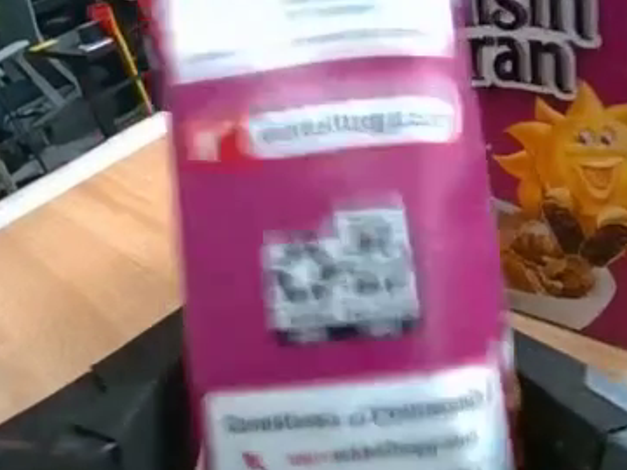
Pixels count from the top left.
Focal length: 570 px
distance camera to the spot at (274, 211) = 6.3 cm
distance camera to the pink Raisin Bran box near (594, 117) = 12.5 cm
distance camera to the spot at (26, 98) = 326.2 cm
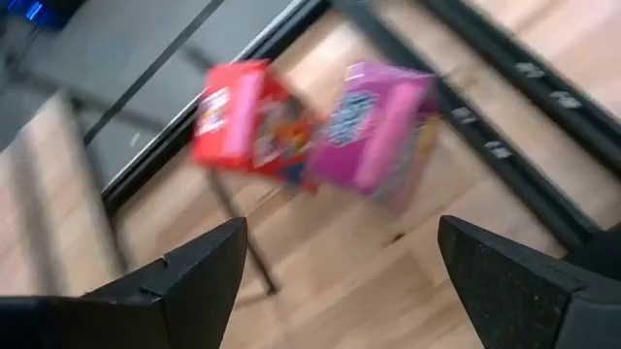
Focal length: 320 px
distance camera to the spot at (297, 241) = 30.0 cm
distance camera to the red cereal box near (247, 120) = 20.2 cm
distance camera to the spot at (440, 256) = 24.9 cm
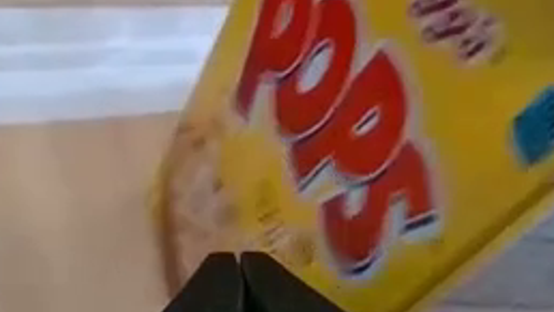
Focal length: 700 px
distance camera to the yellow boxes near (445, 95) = 8.9 cm
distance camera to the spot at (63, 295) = 15.4 cm
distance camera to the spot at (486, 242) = 8.5 cm
